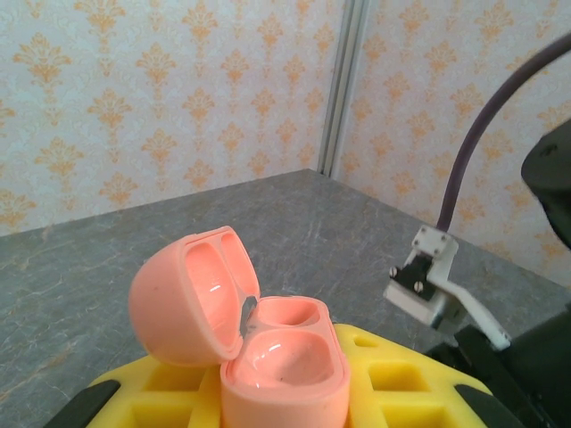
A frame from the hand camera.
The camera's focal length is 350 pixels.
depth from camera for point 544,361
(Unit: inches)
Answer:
Point 544,361 sits about 6.1 inches away.
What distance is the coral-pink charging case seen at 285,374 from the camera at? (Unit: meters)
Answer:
0.064 meters from the camera.
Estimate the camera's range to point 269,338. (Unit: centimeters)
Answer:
Point 269,338 sits about 7.1 centimeters away.
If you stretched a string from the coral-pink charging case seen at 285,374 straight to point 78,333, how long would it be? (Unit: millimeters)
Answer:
About 351 millimeters apart.
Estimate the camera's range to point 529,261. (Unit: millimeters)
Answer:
Its depth is about 600 millimeters.
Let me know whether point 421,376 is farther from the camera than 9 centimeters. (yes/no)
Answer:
no
